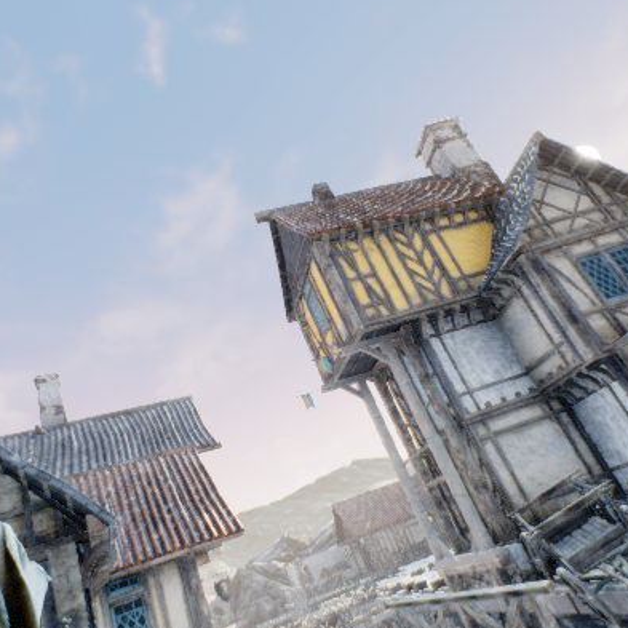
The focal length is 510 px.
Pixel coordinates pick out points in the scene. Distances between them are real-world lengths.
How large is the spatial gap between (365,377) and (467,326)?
3.70 meters

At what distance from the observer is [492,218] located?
54.0ft

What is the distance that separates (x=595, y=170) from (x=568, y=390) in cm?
598

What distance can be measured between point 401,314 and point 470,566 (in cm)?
655

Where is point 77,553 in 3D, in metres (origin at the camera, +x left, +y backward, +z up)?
(3.31, -6.72, -3.35)

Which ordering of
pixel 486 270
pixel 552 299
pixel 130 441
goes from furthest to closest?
1. pixel 130 441
2. pixel 486 270
3. pixel 552 299

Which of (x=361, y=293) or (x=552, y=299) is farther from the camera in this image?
(x=361, y=293)

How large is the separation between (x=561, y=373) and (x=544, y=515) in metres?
3.45

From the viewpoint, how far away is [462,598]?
6.20 m

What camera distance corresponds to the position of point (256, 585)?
49730 millimetres

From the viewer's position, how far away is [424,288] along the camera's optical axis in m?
14.6

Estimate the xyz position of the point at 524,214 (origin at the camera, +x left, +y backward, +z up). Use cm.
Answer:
(-518, -1341, 243)

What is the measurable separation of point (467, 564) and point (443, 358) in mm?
5240

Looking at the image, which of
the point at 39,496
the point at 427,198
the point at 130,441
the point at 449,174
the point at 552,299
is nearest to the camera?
the point at 39,496

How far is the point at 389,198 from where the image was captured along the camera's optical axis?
57.7 ft

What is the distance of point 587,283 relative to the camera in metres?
13.3

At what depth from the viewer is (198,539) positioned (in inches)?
452

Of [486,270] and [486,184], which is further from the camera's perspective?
[486,184]

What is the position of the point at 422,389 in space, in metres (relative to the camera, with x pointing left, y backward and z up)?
(-3.06, -15.02, -2.20)

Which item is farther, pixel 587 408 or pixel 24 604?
pixel 587 408

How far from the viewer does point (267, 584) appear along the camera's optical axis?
5018cm

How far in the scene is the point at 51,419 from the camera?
19.1 meters

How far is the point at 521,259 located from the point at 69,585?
12.1 metres
